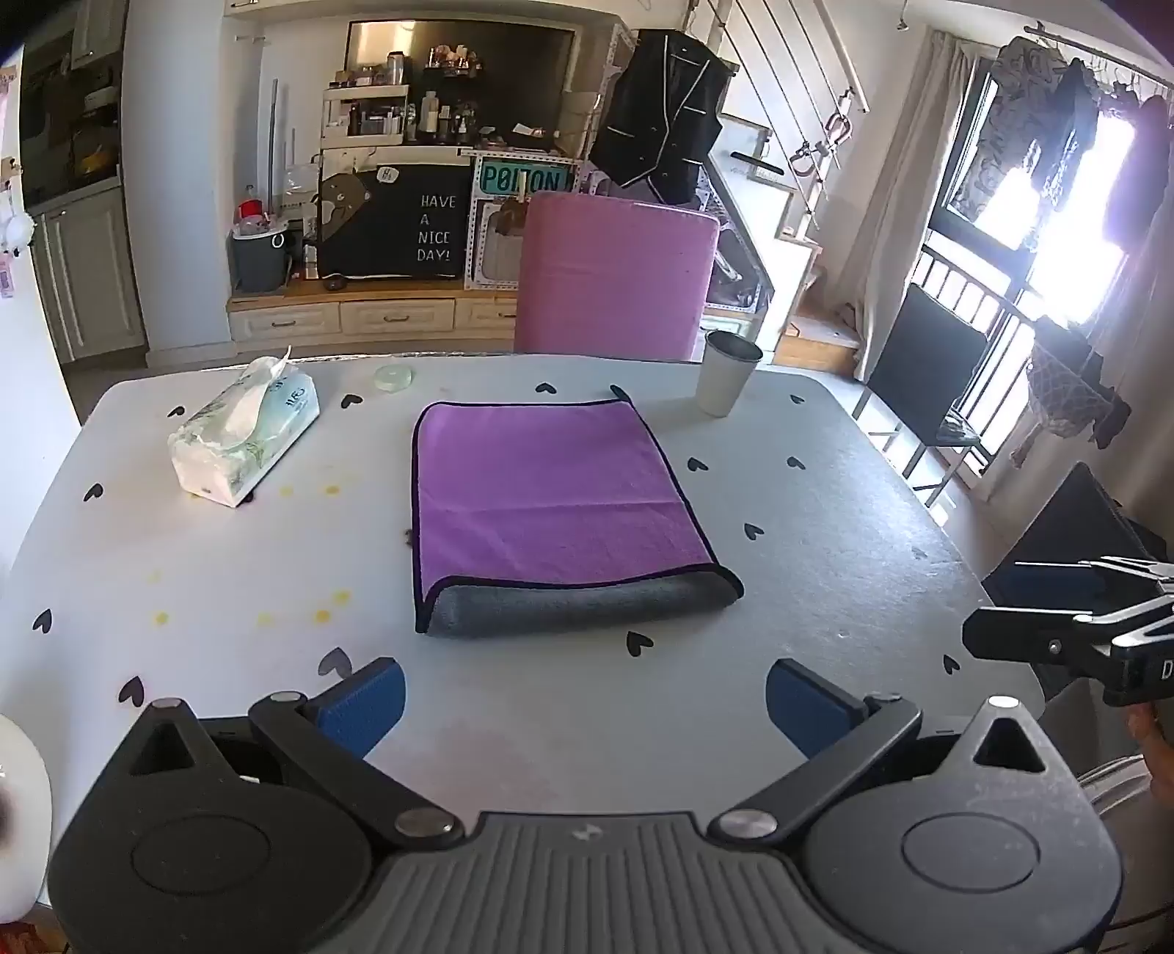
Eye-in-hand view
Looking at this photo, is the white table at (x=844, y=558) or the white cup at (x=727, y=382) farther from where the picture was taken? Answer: white cup
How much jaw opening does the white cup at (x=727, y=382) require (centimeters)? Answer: 6.6
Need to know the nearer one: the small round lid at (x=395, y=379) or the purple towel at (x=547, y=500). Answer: purple towel
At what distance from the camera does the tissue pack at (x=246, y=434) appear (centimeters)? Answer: 46.5
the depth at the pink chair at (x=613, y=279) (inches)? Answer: 74.1
